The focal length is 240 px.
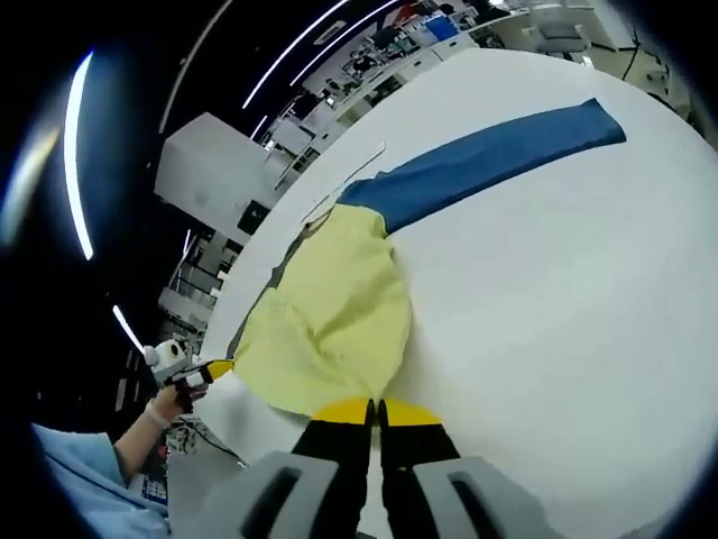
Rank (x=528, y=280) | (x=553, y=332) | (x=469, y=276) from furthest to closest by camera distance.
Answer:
(x=469, y=276)
(x=528, y=280)
(x=553, y=332)

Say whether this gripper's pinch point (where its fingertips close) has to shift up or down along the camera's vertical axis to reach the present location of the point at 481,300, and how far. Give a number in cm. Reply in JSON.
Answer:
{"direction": "up", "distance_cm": 4.6}

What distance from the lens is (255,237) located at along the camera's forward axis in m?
1.25

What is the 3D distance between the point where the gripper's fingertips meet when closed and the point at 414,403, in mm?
35

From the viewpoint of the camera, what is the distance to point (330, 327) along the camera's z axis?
18.2cm

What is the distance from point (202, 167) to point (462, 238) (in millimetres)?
3189

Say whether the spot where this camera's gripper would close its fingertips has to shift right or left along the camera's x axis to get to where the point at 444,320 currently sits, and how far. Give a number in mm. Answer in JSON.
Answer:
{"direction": "right", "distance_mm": 41}

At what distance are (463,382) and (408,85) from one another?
0.93m

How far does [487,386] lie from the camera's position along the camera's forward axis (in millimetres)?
117

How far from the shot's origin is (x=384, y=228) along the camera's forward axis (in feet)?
0.87

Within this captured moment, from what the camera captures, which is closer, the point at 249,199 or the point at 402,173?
the point at 402,173

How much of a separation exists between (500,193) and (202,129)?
11.805ft

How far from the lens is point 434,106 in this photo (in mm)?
361

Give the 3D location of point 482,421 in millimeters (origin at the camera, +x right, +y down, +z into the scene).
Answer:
(63, 77, 108)

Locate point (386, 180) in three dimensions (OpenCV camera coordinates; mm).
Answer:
(22, -155, 319)

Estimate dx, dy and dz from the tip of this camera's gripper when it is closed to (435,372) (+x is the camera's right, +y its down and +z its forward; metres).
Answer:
(0.032, 0.002, 0.019)

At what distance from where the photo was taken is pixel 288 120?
1.85 m

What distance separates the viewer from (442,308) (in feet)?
0.55

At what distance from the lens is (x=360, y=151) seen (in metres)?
0.53

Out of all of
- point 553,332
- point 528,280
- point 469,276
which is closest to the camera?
point 553,332

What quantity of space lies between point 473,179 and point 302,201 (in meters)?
0.62

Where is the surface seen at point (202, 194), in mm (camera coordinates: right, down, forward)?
(-2229, -1214, 2366)

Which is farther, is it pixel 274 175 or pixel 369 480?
pixel 274 175

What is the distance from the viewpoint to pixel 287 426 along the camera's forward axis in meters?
0.23

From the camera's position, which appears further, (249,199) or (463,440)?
(249,199)

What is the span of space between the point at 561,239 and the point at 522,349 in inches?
3.05

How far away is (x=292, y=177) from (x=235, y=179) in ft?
2.40
